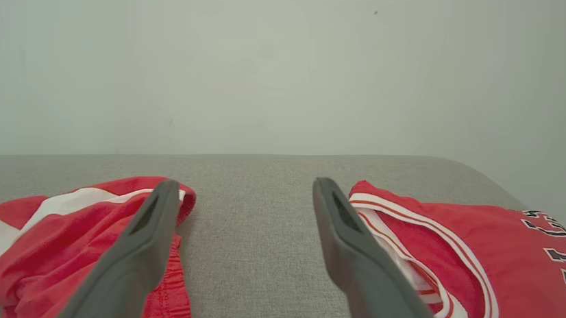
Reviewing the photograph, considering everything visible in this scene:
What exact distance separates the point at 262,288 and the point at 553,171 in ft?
2.619

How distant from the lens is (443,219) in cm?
29.9

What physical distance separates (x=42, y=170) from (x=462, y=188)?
0.557 metres

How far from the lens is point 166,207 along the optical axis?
95 mm

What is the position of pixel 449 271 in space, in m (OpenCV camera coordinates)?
(0.125, 0.085, 0.257)

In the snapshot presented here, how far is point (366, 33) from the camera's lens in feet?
2.058

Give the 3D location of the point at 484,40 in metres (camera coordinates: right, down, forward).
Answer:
(0.367, -0.217, 0.649)

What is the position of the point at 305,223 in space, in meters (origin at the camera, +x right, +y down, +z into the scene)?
(0.022, 0.064, 0.336)

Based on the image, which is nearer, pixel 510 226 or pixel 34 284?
pixel 34 284

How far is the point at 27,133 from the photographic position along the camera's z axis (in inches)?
25.36

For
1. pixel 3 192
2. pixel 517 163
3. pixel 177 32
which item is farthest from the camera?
pixel 517 163

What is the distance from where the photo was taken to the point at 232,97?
0.652 meters

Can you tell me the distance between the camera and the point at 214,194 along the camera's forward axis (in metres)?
0.378

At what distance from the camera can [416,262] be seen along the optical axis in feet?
0.824

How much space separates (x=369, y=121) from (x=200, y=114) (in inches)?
13.27

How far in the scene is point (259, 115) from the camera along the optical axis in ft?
2.196

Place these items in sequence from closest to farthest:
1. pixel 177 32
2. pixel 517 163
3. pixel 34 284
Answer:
pixel 34 284
pixel 177 32
pixel 517 163

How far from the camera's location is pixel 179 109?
2.141ft

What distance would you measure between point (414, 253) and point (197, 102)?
502 mm

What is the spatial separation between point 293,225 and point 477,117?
21.68 inches

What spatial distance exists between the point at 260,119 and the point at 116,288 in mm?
615

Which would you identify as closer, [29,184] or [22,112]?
[29,184]

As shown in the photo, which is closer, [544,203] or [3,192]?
[3,192]
